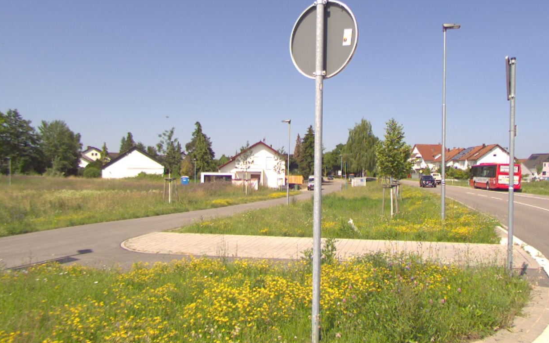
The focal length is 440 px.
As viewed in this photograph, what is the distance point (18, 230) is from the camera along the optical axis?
13.6 m

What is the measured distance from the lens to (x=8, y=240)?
38.9 feet

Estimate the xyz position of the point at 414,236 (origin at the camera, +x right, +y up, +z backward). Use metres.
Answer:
(3.65, -1.63, -11.52)

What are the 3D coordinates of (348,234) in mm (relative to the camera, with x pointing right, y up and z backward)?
(1997, -1656, -11925)

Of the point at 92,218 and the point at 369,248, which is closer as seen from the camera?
the point at 369,248

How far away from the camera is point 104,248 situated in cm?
1054

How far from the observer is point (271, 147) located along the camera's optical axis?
79.2m

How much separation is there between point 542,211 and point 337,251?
16.3 m

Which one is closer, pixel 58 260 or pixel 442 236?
pixel 58 260

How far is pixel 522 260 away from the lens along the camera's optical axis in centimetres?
847

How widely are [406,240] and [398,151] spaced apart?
9.93 metres

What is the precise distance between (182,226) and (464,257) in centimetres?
808

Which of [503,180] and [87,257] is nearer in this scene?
[87,257]

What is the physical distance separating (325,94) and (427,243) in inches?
321

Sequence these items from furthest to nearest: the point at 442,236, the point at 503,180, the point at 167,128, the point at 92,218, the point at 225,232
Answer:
1. the point at 503,180
2. the point at 167,128
3. the point at 92,218
4. the point at 225,232
5. the point at 442,236

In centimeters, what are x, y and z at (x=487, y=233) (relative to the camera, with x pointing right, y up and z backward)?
(570, -159, -1177)

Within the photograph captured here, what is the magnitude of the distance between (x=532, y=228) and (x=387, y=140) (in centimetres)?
737

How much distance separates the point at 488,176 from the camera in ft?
168

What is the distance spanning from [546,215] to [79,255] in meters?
18.7

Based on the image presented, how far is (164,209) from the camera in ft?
72.4

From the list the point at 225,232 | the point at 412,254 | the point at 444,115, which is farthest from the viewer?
the point at 444,115

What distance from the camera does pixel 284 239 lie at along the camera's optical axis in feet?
37.2

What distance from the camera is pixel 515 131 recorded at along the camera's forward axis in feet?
19.7
